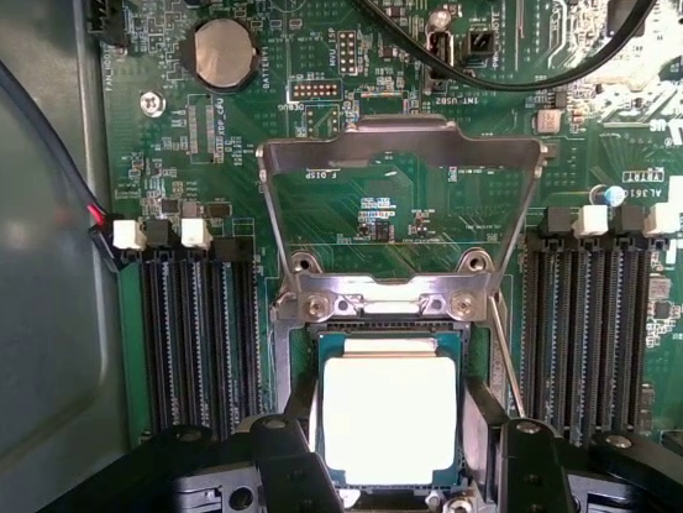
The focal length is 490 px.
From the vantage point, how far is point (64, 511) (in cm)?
7.8

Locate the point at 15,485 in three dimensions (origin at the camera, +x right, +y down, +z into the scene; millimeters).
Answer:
(-82, 57, 121)

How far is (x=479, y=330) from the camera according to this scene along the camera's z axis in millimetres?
157

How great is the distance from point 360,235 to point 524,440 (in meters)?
0.08

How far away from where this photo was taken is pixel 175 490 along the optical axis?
0.297 ft

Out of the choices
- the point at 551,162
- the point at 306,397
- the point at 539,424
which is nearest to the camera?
the point at 539,424

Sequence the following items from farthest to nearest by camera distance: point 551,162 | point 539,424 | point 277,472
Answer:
point 551,162, point 539,424, point 277,472

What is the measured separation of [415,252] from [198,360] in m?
0.08

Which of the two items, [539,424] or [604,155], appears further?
[604,155]

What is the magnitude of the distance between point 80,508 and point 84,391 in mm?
80

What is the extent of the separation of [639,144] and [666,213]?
0.091ft

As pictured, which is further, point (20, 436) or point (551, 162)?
point (551, 162)

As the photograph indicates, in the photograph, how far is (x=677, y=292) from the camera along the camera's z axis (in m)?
0.15

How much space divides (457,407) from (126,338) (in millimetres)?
111

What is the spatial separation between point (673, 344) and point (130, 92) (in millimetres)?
195

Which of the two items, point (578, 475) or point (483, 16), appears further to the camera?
point (483, 16)

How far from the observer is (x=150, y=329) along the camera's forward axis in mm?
161

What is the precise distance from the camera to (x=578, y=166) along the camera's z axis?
151 millimetres

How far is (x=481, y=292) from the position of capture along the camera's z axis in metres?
0.15

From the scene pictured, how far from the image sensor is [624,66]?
5.79 inches

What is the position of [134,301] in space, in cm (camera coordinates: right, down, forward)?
(-6.9, 1.5, 16.2)

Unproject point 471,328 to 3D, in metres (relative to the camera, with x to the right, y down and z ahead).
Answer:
(0.042, 0.023, 0.157)

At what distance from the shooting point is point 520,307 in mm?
156
